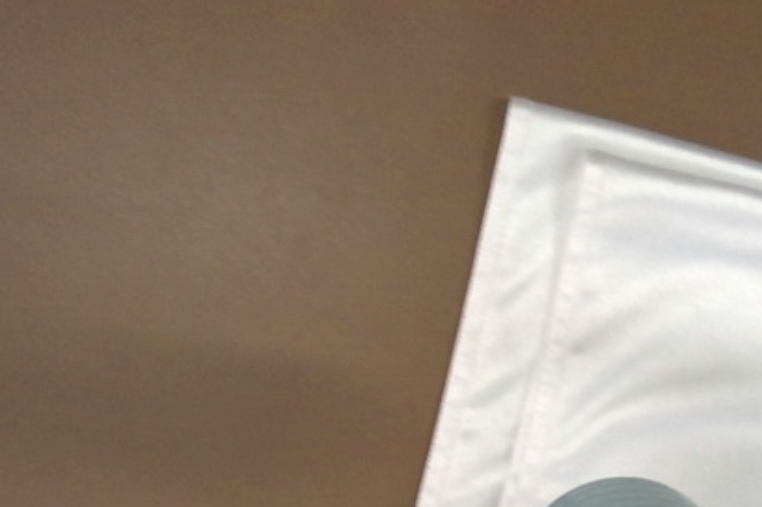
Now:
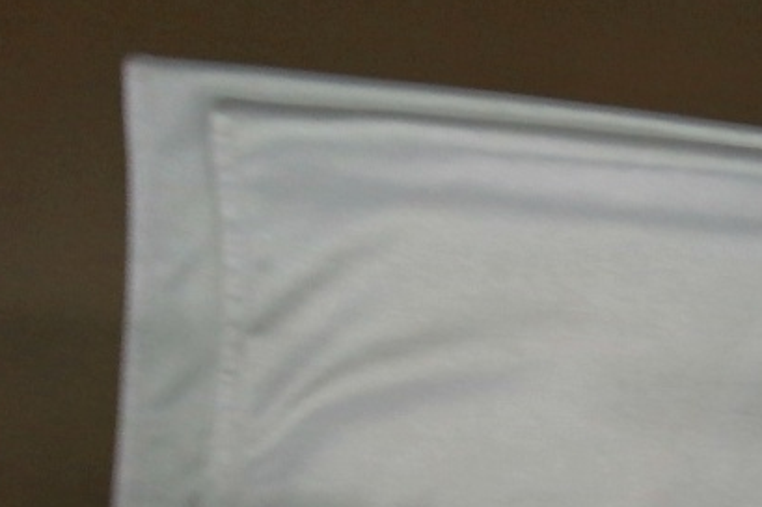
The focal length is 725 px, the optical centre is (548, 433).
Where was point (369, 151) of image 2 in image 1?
[698, 211]
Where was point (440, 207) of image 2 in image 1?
[747, 267]
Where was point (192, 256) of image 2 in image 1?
[530, 279]
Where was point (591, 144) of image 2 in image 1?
out of view
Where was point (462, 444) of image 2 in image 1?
[728, 464]
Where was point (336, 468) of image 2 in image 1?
[621, 474]
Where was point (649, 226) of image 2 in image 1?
out of view
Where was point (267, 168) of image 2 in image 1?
[610, 213]
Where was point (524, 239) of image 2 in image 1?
out of view
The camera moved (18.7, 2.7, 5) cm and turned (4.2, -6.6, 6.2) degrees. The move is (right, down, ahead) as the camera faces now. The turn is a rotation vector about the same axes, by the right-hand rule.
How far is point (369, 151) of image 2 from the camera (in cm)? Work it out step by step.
Same point in image 1: (698, 211)
Lens distortion: small
Corrected for the turn = (698, 211) rotated by (-4.2, 6.6, -6.2) degrees = (761, 243)
Shift in x = 761 - 369 = 392 px
Pixels from centre = 761 - 548 = 213 px
Depth = (focal length * move right - pixels from centre * move ahead) / shift = (725 * 18.7 - 213 * 5) / 392 = (13557.5 - 1065) / 392 = 12492.5 / 392 = 31.9 cm
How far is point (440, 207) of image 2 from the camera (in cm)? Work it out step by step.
Same point in image 1: (747, 267)
Lens distortion: small
Corrected for the turn = (747, 267) rotated by (-4.2, 6.6, -6.2) degrees = (819, 291)
Shift in x = 819 - 440 = 379 px
Pixels from centre = 819 - 548 = 271 px
Depth = (focal length * move right - pixels from centre * move ahead) / shift = (725 * 18.7 - 271 * 5) / 379 = (13557.5 - 1355) / 379 = 12202.5 / 379 = 32.2 cm
